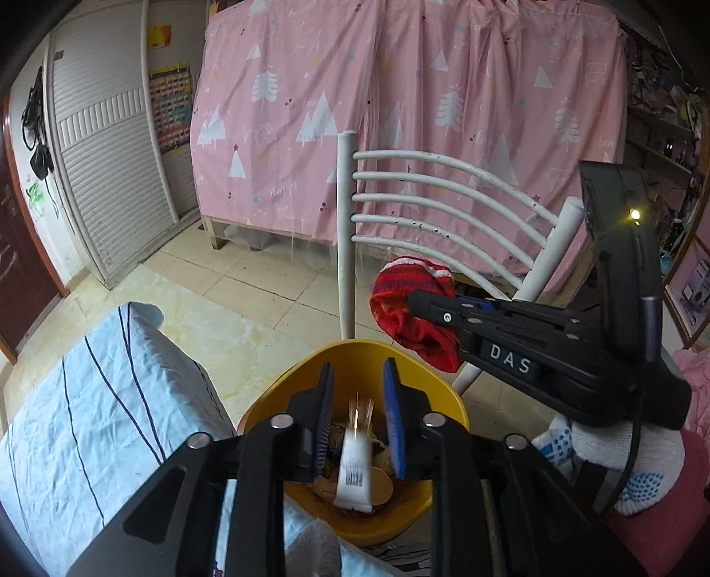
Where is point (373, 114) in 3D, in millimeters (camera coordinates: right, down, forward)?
(67, -726, 873)

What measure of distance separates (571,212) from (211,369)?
1208 millimetres

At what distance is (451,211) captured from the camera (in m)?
0.354

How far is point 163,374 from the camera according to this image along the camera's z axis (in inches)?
6.68

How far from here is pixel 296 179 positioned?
1.101m

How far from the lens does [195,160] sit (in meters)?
1.176

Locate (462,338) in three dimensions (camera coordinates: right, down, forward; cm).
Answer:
(4.8, 1.7, 11.7)

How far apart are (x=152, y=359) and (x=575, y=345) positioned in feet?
0.917

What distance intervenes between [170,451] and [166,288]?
1578 millimetres

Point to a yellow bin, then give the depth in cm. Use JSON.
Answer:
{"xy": [284, 382], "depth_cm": 29.6}

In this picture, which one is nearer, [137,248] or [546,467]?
[546,467]

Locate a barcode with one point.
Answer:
[354, 471]

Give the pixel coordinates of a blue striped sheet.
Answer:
(89, 400)

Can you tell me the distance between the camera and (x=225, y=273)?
4.687 ft

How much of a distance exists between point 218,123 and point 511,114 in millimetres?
1328

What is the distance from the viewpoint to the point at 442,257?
39.8cm

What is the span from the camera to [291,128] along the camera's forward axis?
3.241ft

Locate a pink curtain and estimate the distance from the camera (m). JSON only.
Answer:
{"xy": [400, 89], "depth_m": 0.811}

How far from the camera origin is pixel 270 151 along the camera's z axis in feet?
3.479

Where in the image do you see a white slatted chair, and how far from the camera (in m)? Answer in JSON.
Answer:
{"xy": [444, 187], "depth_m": 0.343}

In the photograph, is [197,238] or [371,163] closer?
[371,163]

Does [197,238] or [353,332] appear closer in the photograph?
[353,332]

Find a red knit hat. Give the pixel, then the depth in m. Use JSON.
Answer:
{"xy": [413, 329], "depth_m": 0.169}
